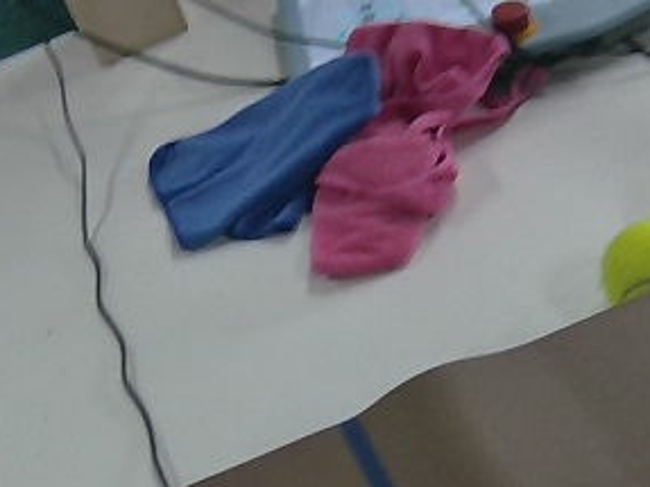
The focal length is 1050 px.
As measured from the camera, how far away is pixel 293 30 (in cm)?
92.3

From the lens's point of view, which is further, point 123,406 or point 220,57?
point 220,57

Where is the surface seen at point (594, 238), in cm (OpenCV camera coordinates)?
(16.9, -0.2, 67.8)

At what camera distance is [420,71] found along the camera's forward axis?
77.9 cm

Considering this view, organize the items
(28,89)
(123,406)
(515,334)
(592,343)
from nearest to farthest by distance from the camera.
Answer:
(592,343)
(515,334)
(123,406)
(28,89)

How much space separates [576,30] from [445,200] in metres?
0.174

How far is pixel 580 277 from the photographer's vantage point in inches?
25.74

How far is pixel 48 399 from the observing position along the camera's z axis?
0.692m

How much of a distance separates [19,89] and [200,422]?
1.888 ft

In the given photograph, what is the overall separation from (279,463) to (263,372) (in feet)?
0.572

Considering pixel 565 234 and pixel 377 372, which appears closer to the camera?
pixel 377 372

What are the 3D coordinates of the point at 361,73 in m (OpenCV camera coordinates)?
(0.025, -0.121, 0.778)

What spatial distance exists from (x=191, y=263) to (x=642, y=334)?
1.232 feet

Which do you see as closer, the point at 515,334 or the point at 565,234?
the point at 515,334

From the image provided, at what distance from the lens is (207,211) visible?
0.784 metres

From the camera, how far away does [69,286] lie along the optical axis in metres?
0.789

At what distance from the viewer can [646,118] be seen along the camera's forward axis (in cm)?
76.9

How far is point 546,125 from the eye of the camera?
792mm

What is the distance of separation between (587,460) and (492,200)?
0.326 metres

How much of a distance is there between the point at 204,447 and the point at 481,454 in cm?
22.6

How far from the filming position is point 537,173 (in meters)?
0.751

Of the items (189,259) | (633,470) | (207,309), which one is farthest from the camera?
(189,259)

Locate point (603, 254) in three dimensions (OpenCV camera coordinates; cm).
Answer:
(17.0, 0.8, 66.0)
